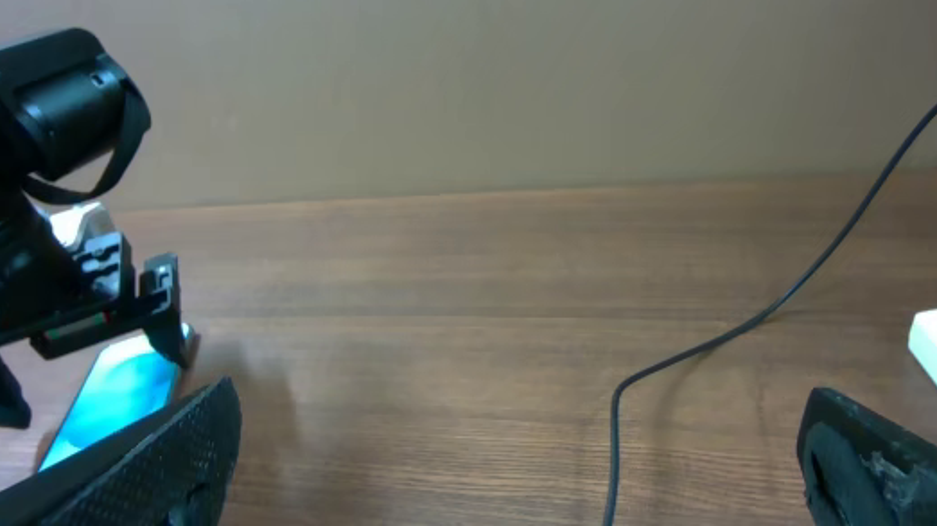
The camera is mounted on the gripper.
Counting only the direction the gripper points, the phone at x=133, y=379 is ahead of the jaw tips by 9.7 inches.
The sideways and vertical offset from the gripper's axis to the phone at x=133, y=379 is 10.9 inches left and 8.4 inches down.
